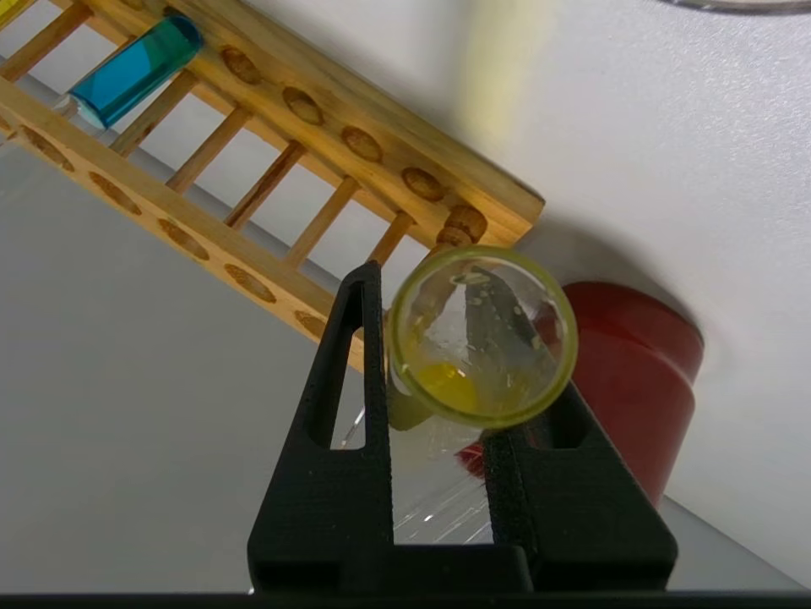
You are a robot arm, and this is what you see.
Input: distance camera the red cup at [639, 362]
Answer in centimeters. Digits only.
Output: 21.1
